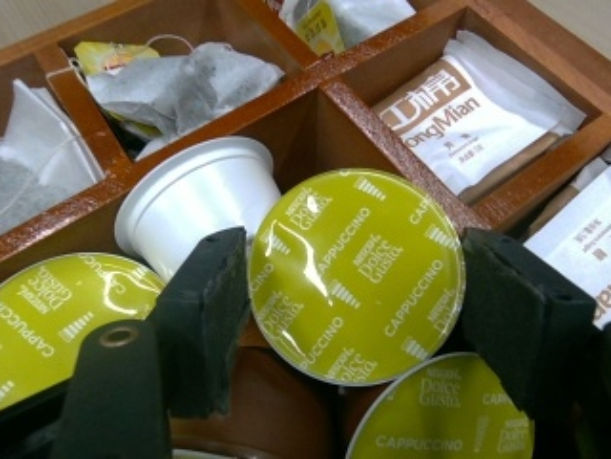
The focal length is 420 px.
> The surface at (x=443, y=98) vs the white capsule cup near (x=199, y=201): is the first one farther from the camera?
Yes
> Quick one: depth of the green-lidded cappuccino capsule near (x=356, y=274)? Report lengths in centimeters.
10cm
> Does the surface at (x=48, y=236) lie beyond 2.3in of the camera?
Yes
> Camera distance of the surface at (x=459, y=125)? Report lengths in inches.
5in
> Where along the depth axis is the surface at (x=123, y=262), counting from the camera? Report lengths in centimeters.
12cm
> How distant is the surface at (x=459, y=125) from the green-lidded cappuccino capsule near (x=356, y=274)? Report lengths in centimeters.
7cm
